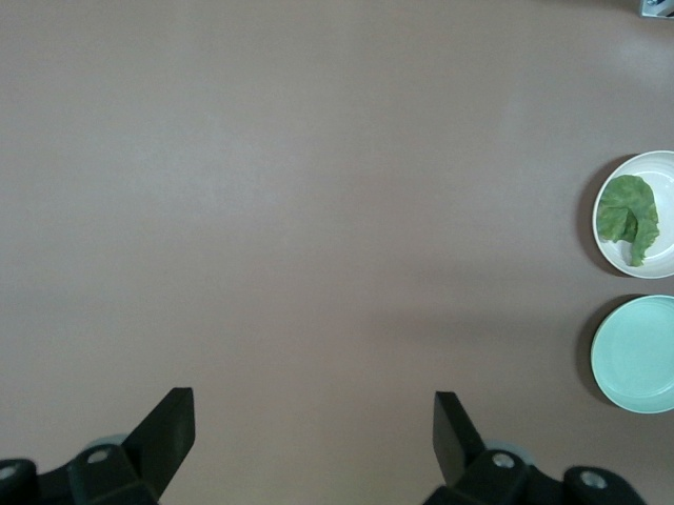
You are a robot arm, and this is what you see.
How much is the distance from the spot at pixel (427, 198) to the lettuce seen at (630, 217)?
31.6 cm
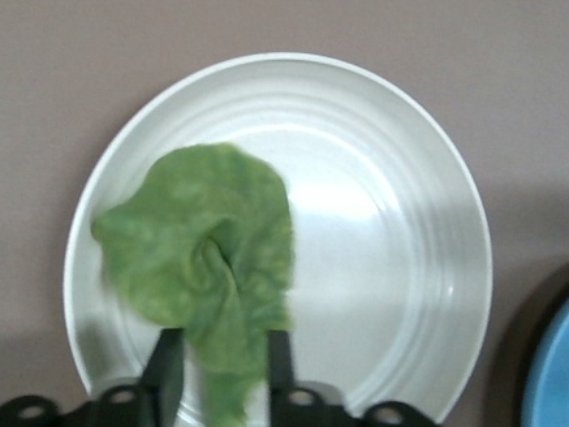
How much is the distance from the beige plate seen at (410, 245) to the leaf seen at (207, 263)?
11.0 cm
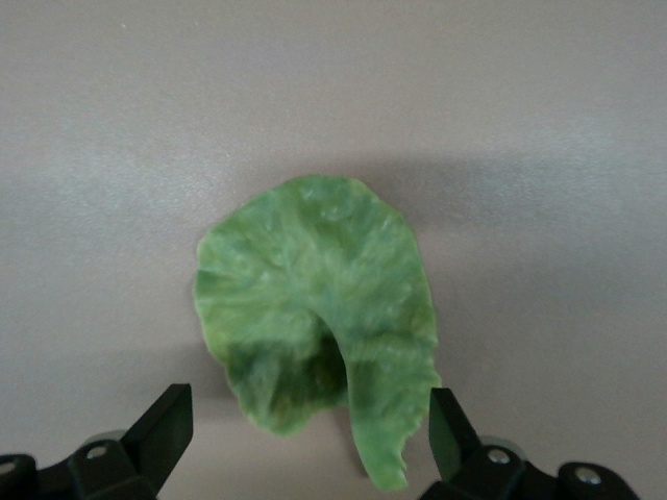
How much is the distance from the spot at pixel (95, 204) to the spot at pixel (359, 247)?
11.6 cm
